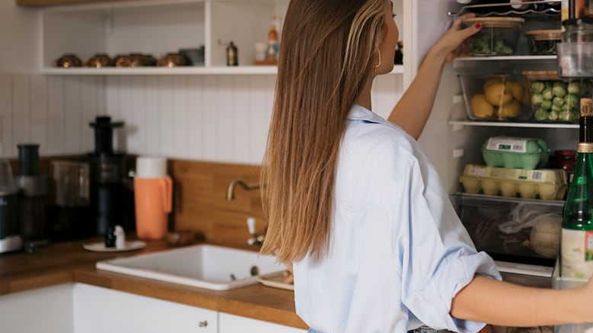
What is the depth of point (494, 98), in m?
1.93
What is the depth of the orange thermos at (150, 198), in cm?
298.6
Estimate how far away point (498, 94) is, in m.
1.92
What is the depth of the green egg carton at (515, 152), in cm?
191.5
